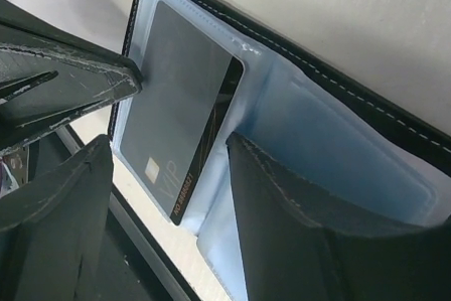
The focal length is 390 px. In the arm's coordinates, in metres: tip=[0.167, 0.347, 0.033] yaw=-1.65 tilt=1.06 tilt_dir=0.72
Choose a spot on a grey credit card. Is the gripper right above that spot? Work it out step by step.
Grey credit card: at (192, 78)
Spot straight below the gripper: (197, 135)
Gap right in the image ≈ -0.004 m
Gap up in the image ≈ 0.023 m
Image right, in the arm's axes = (cos(yaw), sin(yaw)) = (cos(-1.65), sin(-1.65)) = (-0.079, -0.997)
Image up, in the arm's axes = (-sin(yaw), cos(yaw)) = (0.997, -0.079)
Move = gap right × image right + gap up × image up = -0.004 × (-0.079, -0.997) + 0.023 × (0.997, -0.079) = (0.023, 0.002) m
Goal = tip + move = (0.167, 0.347) + (0.023, 0.002) = (0.190, 0.349) m
Length of the move = √(0.023² + 0.002²) = 0.023 m
Lined up (within 0.02 m)? 0.023 ≥ 0.02, so no
